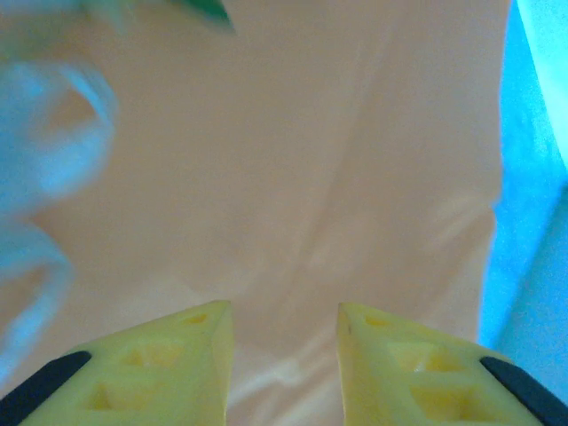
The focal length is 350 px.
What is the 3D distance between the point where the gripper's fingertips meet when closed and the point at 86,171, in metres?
0.135

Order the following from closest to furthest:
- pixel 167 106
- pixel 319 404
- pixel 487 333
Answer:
pixel 167 106
pixel 319 404
pixel 487 333

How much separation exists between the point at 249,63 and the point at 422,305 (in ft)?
1.178

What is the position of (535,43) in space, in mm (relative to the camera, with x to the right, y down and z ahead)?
(315, -209, 429)

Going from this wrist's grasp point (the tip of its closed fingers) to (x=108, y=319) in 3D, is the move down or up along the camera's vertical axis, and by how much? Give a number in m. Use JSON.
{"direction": "down", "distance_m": 0.033}

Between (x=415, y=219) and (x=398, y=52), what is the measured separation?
0.556 ft

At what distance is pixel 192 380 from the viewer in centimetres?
6.1

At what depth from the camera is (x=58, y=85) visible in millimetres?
157

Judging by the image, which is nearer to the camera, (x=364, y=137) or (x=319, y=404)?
(x=364, y=137)

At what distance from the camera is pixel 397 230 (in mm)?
353

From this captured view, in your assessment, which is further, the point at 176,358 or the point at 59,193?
the point at 59,193

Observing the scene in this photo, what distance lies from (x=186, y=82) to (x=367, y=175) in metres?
0.174

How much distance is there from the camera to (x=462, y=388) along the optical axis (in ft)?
0.191

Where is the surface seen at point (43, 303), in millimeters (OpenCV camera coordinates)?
(-122, 47, 175)

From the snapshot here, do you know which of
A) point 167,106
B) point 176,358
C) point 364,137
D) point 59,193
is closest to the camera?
point 176,358

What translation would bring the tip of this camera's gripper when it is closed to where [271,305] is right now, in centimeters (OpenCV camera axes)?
(-1.0, 4.4, 17.7)

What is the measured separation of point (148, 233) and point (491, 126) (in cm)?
41.8

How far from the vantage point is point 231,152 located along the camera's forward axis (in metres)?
0.218

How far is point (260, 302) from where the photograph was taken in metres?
0.265

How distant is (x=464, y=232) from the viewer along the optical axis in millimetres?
451

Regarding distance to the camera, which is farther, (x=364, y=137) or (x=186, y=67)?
(x=364, y=137)

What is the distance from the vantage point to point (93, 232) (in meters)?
0.181

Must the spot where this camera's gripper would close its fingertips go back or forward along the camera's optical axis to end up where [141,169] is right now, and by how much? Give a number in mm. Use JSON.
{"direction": "forward", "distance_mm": 93}

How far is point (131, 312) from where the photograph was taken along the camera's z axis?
0.672ft

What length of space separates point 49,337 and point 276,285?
148 mm

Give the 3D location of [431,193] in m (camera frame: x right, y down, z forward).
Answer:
(0.162, -0.019, 0.377)

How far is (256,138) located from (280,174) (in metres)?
0.033
